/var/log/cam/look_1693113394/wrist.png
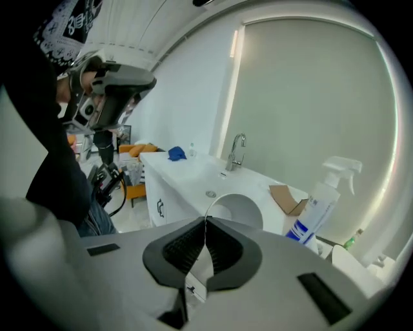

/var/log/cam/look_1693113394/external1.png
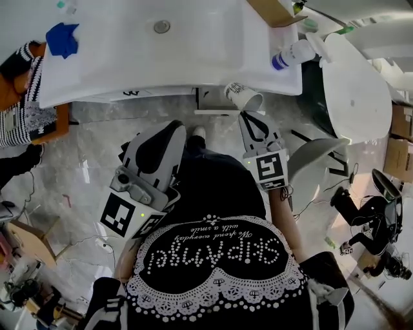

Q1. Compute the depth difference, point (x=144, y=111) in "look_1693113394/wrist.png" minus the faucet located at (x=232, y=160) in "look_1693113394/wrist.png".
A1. Point (x=144, y=111) in "look_1693113394/wrist.png" is farther from the camera than the faucet located at (x=232, y=160) in "look_1693113394/wrist.png" by 156.6 cm.

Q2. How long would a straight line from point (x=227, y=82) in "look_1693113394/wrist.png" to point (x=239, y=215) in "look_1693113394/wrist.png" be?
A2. The real-world distance between point (x=227, y=82) in "look_1693113394/wrist.png" and point (x=239, y=215) in "look_1693113394/wrist.png" is approximately 102.2 cm.

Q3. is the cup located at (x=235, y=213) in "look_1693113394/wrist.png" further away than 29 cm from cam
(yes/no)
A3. no

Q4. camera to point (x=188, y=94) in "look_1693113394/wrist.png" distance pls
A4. Looking through the camera, point (x=188, y=94) in "look_1693113394/wrist.png" is about 97.1 cm away.

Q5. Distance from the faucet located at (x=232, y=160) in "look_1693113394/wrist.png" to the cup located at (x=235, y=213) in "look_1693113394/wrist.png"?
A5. Straight-line distance, the cup located at (x=235, y=213) in "look_1693113394/wrist.png" to the faucet located at (x=232, y=160) in "look_1693113394/wrist.png": 54.3 cm.

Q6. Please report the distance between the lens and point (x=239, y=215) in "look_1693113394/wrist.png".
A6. Point (x=239, y=215) in "look_1693113394/wrist.png" is at a depth of 12.7 cm.

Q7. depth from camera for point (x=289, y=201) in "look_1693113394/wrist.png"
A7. The depth of point (x=289, y=201) in "look_1693113394/wrist.png" is 37.5 cm.

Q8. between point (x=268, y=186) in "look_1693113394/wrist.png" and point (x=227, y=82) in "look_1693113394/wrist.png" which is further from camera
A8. As for point (x=268, y=186) in "look_1693113394/wrist.png" and point (x=227, y=82) in "look_1693113394/wrist.png", the farther away is point (x=227, y=82) in "look_1693113394/wrist.png".

